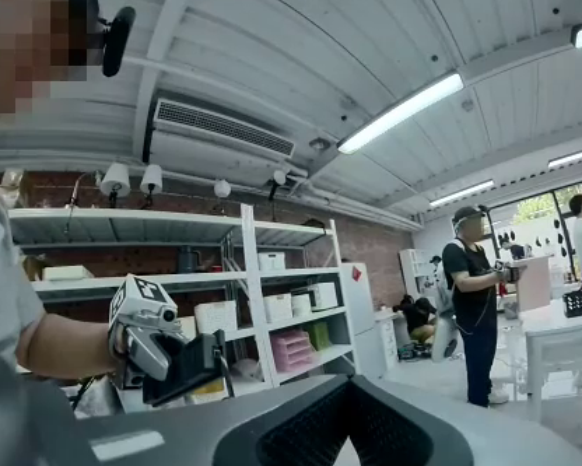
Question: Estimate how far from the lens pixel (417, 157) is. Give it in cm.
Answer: About 267.4 cm.

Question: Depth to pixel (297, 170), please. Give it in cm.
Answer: About 258.4 cm.

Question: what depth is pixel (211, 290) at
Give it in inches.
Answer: About 80.2 in.

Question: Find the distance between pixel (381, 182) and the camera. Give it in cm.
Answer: About 338.6 cm.

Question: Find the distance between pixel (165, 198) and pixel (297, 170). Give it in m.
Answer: About 1.457 m.

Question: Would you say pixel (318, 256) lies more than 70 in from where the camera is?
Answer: Yep.

